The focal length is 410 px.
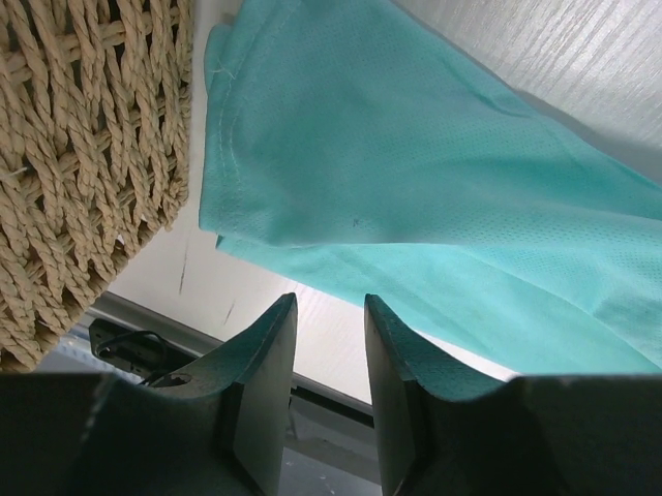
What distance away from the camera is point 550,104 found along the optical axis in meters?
0.154

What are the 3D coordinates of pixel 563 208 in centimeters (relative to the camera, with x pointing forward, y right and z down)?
(17.2, 9.8, -2.0)

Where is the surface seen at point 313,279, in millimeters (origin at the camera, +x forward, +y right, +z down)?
(243, -11, 15)

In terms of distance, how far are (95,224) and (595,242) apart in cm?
20.7

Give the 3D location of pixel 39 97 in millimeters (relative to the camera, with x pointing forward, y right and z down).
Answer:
(107, -78, -42)

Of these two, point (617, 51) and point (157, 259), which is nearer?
point (617, 51)

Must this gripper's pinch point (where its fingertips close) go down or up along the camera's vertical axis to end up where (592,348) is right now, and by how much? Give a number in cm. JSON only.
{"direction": "down", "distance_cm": 3.7}

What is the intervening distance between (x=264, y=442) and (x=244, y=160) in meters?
0.141

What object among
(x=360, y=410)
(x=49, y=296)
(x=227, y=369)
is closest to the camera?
(x=227, y=369)

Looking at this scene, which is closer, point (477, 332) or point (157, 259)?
point (477, 332)

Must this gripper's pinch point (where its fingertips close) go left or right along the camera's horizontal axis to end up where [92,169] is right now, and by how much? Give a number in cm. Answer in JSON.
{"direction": "left", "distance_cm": 8.1}

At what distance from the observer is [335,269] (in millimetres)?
237

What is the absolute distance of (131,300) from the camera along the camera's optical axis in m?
0.332

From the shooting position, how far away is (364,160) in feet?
0.606

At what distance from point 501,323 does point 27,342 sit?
0.740ft

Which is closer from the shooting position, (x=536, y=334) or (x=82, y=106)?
(x=82, y=106)

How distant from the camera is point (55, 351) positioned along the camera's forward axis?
0.447 m

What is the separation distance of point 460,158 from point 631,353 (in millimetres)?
153

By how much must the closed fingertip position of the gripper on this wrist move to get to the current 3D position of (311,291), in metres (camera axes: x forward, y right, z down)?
(0.117, -0.012, 0.007)

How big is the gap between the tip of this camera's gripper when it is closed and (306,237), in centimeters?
6.0

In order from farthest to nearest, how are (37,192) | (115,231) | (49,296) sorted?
(115,231) → (49,296) → (37,192)

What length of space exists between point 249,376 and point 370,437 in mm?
355

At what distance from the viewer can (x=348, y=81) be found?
166mm

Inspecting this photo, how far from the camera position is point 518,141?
0.165 meters

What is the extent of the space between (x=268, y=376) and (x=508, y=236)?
0.127 m

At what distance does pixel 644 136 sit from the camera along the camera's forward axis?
15.3 cm

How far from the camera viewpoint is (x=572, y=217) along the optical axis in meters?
0.171
